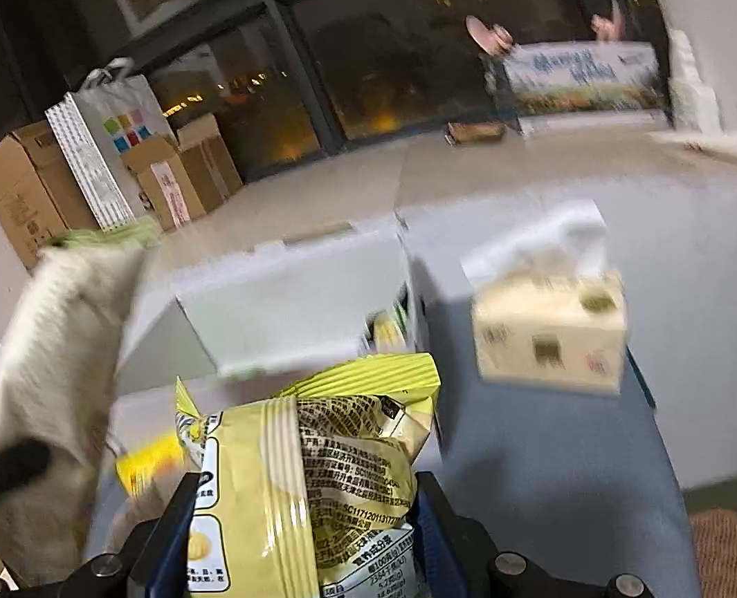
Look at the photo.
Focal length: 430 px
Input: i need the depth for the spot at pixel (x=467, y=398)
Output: About 14.4 inches from the camera.
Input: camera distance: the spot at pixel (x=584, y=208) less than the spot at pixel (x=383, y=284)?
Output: yes
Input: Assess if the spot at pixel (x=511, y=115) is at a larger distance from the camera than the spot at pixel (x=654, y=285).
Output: yes
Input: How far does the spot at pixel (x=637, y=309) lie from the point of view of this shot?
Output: Somewhere near 18.3 inches.
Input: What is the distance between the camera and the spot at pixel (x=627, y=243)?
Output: 16.9 inches from the camera.
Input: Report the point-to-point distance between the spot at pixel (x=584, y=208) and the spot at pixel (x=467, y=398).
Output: Somewhere around 7.6 inches.
